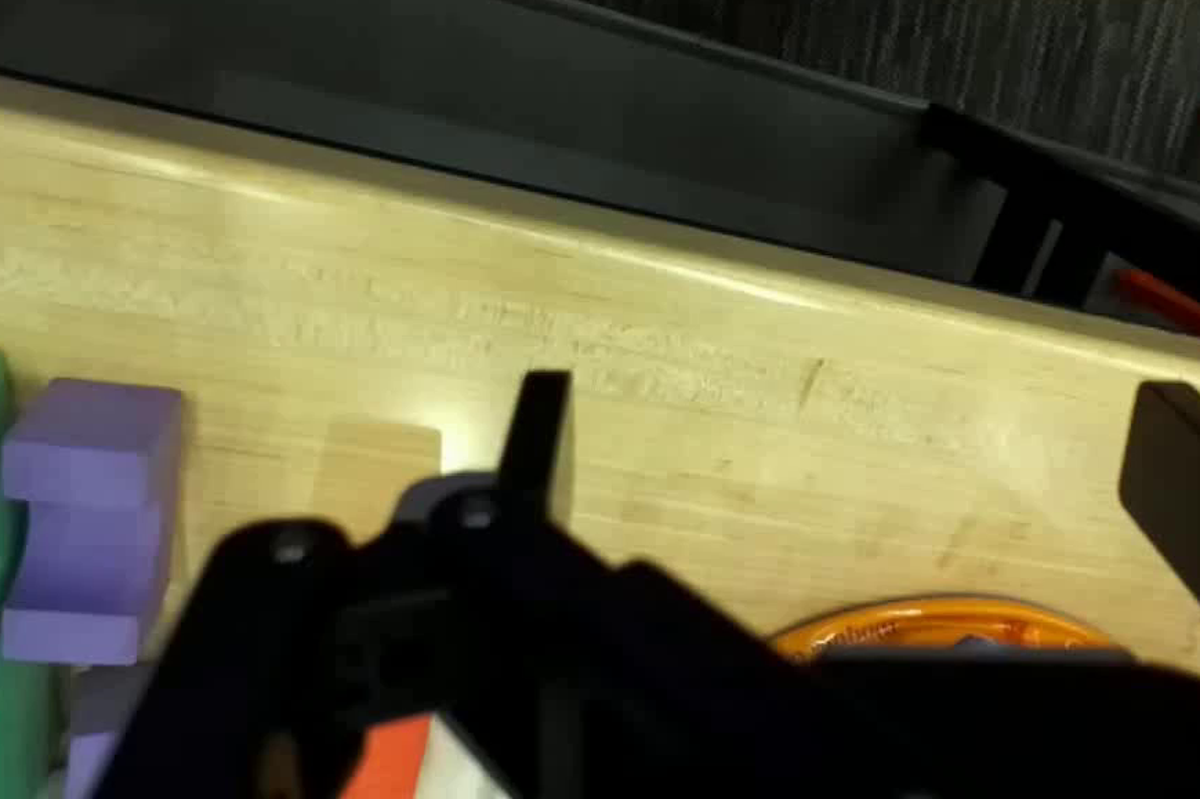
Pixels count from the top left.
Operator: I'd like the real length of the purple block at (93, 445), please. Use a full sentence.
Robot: The true length of the purple block at (93, 445), not its pixel size, is 84 mm.
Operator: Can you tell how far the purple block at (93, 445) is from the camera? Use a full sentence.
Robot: In this image, the depth of the purple block at (93, 445) is roughly 287 mm.
